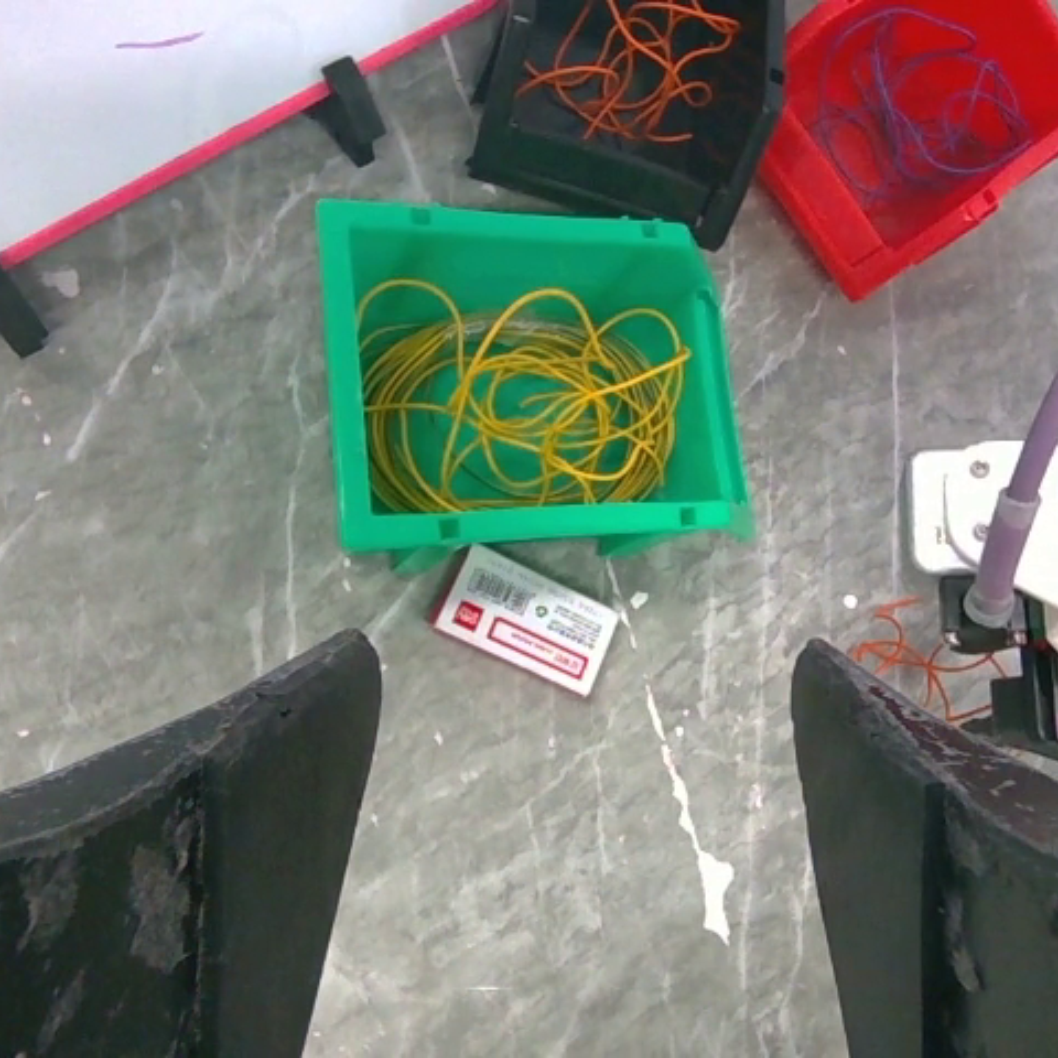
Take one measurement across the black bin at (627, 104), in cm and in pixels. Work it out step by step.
Physical size ≈ 12.2 cm
Edges: (493, 49), (770, 132)
Size in pixels = √((770 - 493)² + (132 - 49)²) = 289 px
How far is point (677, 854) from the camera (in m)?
0.407
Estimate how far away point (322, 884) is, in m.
0.122
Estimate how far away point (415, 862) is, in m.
0.366
